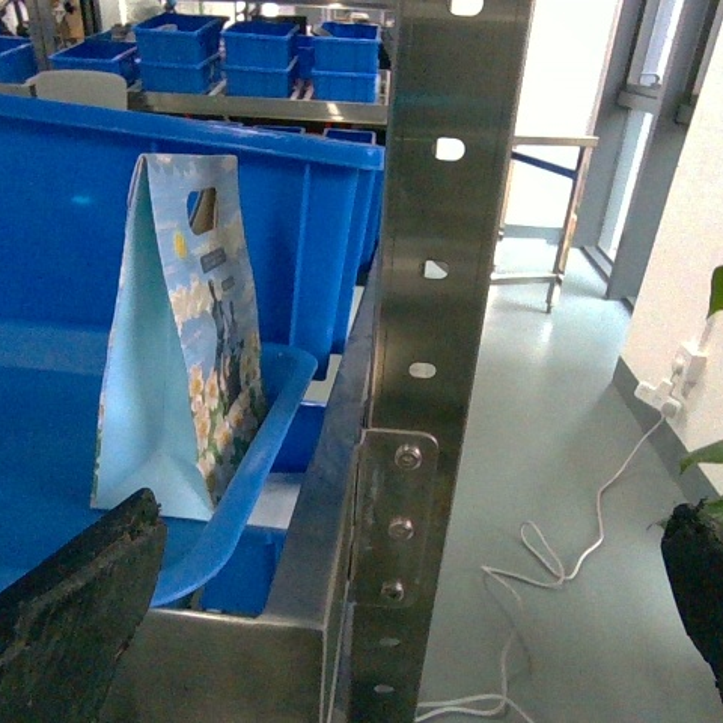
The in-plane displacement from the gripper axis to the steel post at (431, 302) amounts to 0.8 in to the right and 1.4 in down.
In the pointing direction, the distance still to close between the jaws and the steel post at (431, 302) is 6.8 in.
